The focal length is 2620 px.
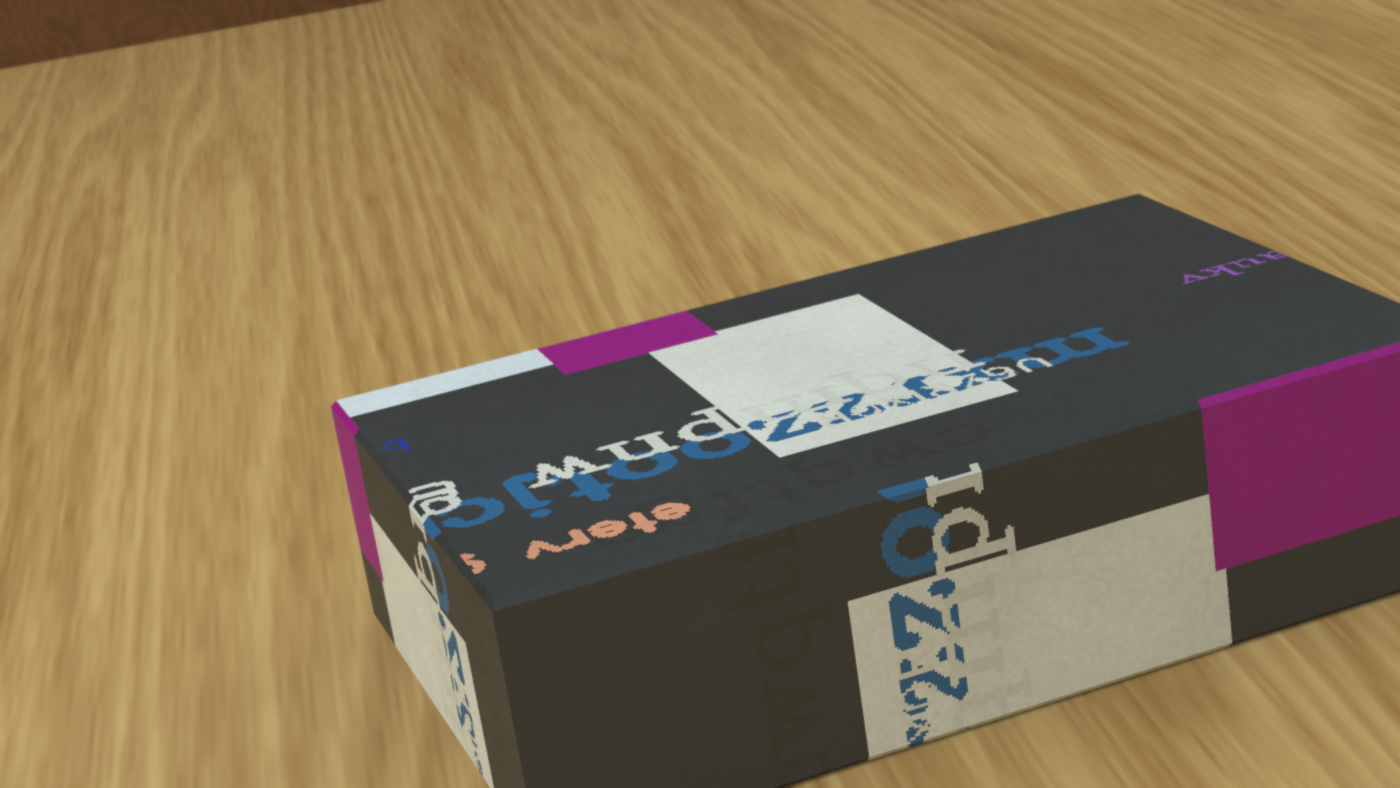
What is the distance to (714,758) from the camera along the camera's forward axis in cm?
28.6

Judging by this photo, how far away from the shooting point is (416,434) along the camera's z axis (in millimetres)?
322

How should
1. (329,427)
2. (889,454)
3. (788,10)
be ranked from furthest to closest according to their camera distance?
(788,10) → (329,427) → (889,454)

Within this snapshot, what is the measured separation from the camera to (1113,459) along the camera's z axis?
0.961 ft

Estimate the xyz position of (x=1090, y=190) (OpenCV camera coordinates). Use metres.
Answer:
(0.072, -0.038, 0.484)

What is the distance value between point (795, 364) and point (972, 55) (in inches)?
11.13

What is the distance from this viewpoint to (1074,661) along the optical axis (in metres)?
0.299

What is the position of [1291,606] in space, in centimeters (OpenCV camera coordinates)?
(6.9, 2.5, 30.7)

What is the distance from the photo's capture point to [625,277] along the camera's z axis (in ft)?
1.561

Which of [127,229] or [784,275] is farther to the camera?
[127,229]

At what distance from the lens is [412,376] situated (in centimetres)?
44.1

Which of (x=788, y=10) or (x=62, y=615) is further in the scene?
(x=788, y=10)

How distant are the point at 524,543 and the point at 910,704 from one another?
47 mm

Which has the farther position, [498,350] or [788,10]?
[788,10]

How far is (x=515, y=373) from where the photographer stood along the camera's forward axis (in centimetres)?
33.8

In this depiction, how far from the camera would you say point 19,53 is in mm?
747

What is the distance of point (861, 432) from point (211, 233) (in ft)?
0.905

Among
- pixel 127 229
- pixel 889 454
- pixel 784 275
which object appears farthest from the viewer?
pixel 127 229

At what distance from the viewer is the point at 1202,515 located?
299 mm

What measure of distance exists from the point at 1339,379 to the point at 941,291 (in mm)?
61

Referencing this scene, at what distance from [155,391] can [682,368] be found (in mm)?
154

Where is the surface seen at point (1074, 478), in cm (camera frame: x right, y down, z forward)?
(4.2, 0.9, 29.2)

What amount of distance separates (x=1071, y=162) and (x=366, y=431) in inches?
8.49
